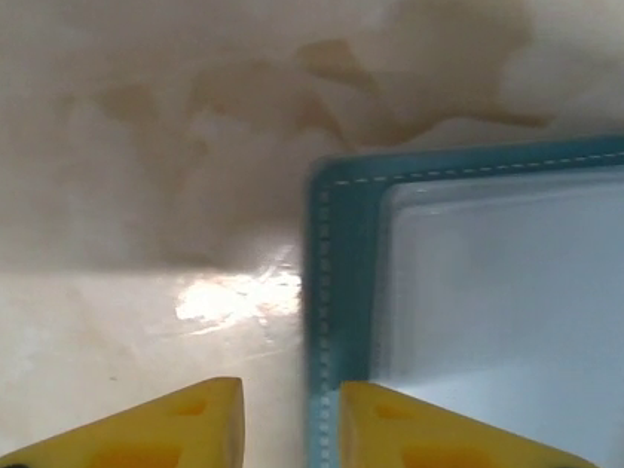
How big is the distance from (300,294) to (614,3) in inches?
3.01

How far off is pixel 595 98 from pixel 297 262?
62 millimetres

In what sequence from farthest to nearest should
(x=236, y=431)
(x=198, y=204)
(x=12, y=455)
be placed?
(x=198, y=204) → (x=236, y=431) → (x=12, y=455)

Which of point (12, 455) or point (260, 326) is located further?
point (260, 326)

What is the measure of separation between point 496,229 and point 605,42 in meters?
0.038

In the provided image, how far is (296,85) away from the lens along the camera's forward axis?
3.99 inches

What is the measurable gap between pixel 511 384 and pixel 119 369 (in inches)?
3.27

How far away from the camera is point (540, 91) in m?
0.103

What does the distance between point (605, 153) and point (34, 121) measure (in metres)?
0.104

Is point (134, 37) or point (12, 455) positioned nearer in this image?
point (12, 455)

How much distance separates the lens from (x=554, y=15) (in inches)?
3.86

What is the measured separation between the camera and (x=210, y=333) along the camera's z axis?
12.1 cm

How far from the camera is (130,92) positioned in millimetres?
101

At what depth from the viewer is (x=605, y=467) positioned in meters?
0.138

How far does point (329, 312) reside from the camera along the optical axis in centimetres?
11.9

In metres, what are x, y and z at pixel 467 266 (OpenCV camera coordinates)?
(0.030, 0.006, 0.116)

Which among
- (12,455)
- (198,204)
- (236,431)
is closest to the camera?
(12,455)

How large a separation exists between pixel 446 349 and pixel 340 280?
0.027 metres

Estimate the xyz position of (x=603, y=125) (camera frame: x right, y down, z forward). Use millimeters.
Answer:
(53, -20, 106)

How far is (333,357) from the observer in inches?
4.84

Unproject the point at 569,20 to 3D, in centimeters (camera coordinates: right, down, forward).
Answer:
(4.4, -3.6, 9.8)

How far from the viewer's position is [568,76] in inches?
4.03
